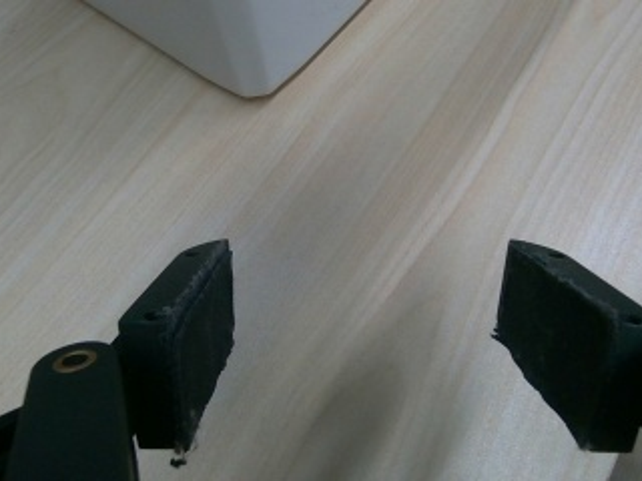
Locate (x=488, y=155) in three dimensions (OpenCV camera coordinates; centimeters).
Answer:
(6.4, -3.2, 16.4)

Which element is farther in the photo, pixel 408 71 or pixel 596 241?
pixel 408 71

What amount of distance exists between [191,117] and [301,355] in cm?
10.4

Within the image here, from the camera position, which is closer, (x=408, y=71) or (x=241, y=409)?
(x=241, y=409)

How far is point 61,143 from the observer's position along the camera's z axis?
0.17 m

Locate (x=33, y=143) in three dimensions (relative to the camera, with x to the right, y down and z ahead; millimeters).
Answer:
(-116, -39, 175)

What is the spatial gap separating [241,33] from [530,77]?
11.7 centimetres

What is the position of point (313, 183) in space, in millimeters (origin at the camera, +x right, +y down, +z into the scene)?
(-3, -21, 163)

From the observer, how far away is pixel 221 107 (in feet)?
0.58

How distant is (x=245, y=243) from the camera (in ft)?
0.51

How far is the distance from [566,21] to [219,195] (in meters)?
0.17

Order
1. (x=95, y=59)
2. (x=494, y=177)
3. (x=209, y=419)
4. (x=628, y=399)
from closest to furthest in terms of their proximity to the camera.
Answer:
1. (x=628, y=399)
2. (x=209, y=419)
3. (x=494, y=177)
4. (x=95, y=59)

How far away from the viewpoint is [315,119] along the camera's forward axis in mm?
172

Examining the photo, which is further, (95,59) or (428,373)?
(95,59)

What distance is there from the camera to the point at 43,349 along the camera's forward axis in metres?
0.15

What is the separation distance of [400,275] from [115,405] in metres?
0.11

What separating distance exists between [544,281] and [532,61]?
132 mm

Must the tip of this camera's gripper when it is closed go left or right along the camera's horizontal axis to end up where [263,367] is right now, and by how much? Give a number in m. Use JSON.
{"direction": "left", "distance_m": 0.031}

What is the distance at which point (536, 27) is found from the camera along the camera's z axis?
183 mm

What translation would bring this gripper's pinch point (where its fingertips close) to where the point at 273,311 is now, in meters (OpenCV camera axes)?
(-0.028, 0.018, 0.035)

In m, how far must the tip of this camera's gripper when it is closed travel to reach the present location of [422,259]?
0.04

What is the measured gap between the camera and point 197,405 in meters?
0.07

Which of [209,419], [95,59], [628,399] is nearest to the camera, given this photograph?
[628,399]

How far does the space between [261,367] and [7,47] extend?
18.2cm

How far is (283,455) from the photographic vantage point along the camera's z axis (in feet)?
0.43

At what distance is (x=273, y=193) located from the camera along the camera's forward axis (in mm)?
162

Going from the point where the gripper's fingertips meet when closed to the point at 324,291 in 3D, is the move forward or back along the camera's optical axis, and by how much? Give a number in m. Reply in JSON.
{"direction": "forward", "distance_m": 0.037}
